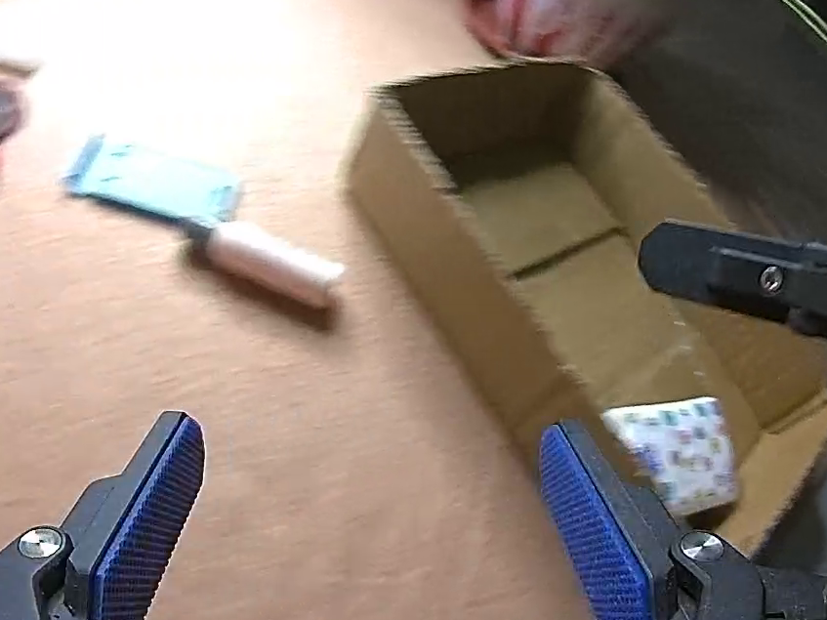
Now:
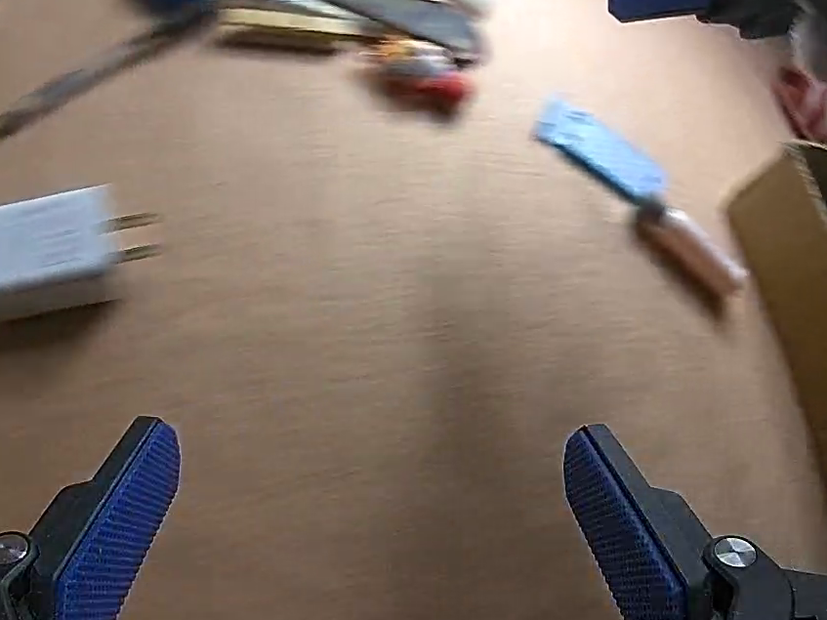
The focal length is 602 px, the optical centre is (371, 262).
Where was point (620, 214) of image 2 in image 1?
[170, 249]
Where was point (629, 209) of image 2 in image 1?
[180, 239]
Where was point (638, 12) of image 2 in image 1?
moved
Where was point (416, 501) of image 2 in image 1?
out of view
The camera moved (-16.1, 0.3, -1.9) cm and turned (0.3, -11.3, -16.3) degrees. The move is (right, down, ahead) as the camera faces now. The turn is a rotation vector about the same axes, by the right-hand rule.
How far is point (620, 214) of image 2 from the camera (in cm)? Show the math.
In image 1: (170, 249)
Lens distortion: too large to triangulate
Depth by eye ≈ 28.9 cm
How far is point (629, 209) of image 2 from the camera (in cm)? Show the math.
In image 1: (180, 239)
Lens distortion: too large to triangulate
Depth by eye ≈ 29.4 cm
